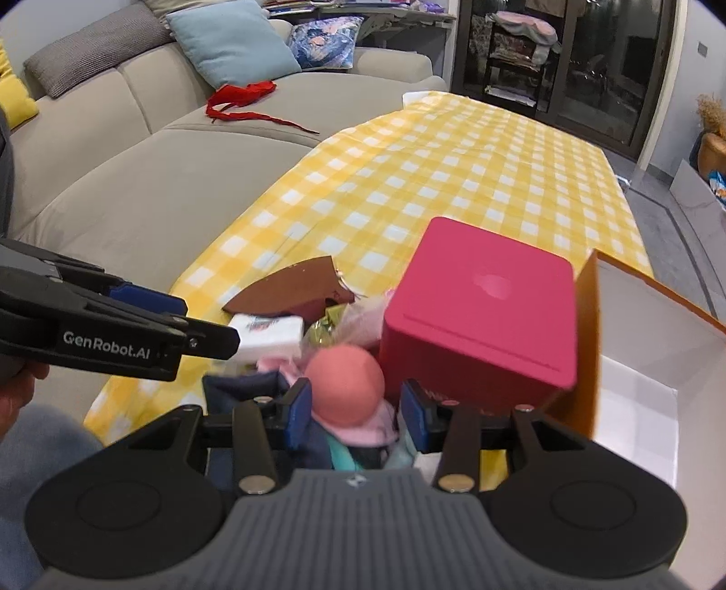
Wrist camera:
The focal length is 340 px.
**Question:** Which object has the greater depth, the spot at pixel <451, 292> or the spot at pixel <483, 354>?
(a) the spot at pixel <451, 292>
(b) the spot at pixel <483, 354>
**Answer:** (a)

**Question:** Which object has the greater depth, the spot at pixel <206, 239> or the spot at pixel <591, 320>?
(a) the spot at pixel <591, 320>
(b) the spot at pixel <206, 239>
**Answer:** (b)

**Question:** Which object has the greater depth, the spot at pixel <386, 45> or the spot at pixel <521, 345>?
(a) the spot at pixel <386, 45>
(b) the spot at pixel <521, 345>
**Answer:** (a)

